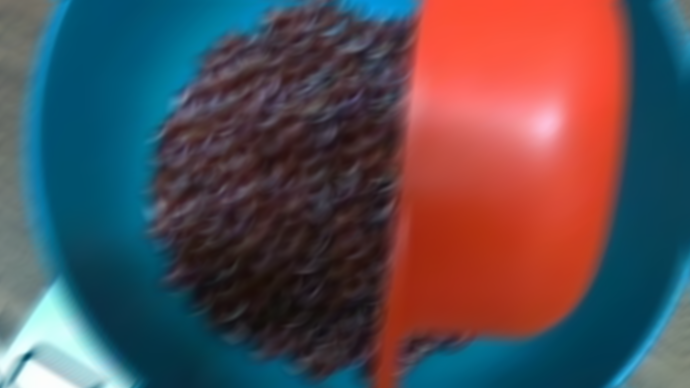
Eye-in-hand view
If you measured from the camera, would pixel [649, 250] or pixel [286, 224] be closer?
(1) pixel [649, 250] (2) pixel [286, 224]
1
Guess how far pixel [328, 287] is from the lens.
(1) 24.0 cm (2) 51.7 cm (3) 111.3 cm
1
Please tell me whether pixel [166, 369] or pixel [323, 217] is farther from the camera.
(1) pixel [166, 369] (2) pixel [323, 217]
2
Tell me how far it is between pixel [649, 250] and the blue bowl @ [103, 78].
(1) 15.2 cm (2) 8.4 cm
1
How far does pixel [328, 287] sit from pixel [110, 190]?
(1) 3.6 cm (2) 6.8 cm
2
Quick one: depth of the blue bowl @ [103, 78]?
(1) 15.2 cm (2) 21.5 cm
2
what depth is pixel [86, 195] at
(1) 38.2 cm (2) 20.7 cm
2
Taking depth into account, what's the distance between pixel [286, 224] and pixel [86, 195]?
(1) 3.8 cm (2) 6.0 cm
2
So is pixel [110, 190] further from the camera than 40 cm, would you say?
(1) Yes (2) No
2
